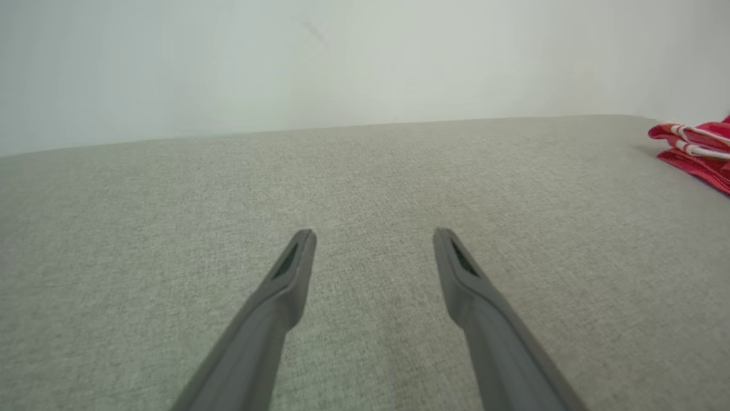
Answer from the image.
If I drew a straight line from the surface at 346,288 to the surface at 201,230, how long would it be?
95 millimetres.

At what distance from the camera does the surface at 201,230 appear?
175 millimetres.

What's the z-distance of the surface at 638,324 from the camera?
144 millimetres.

